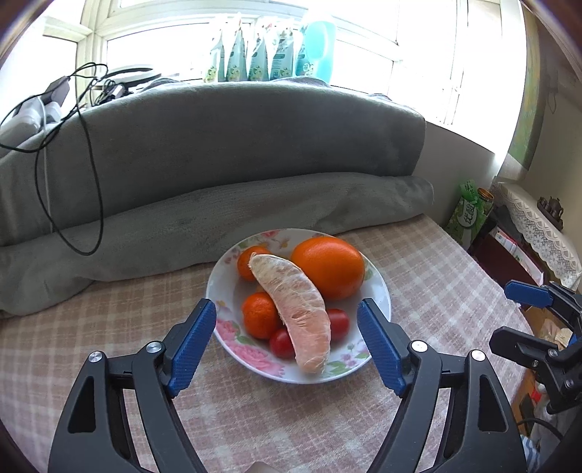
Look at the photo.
Pixel <346, 397> and pixel <413, 345>: which is further from the camera? Tell me briefly.
=> Of pixel <346, 397> and pixel <413, 345>, the one farther from the camera is pixel <346, 397>.
Tell me how far into the scene pixel <191, 269> sits, measured from the camera. Tell me briefly.
=> Seen from the camera, pixel <191, 269> lies at a depth of 25.2 cm.
From the camera's viewpoint, is pixel <411, 82> closer in than pixel <247, 414>? Yes or no?
=> no
Is pixel <125, 334> nearer to the point the photo was taken from than pixel <149, 348>? Yes or no?
=> no
